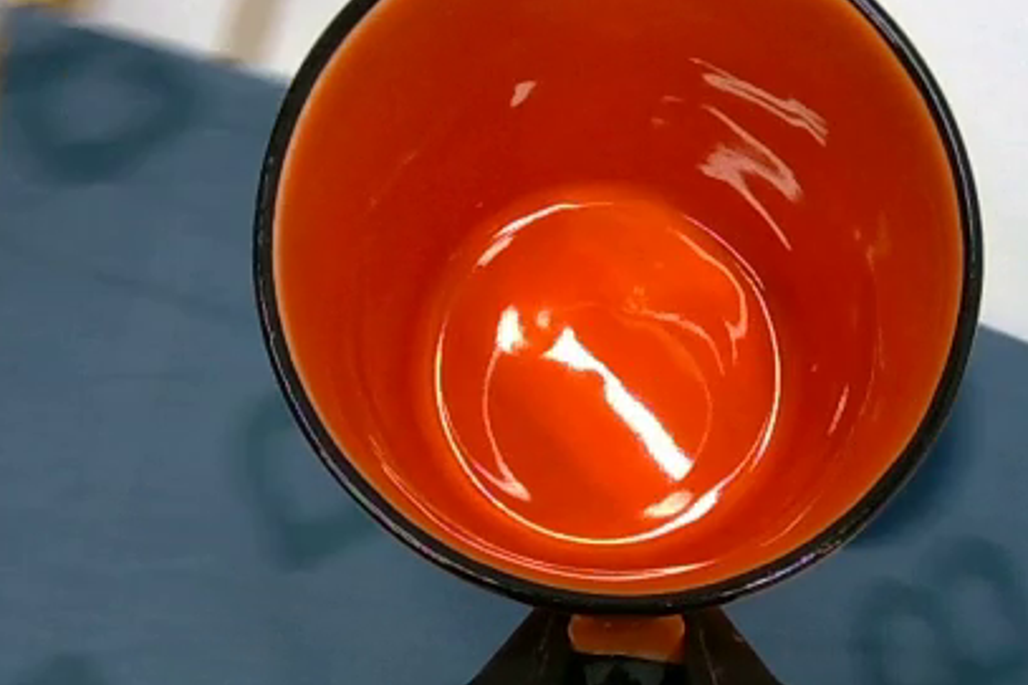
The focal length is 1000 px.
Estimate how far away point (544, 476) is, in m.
0.15
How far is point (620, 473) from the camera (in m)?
0.15
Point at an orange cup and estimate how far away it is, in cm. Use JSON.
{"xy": [620, 236], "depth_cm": 15.6}
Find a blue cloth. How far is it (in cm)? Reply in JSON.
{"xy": [119, 582], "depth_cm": 24.2}
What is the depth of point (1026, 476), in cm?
29.4
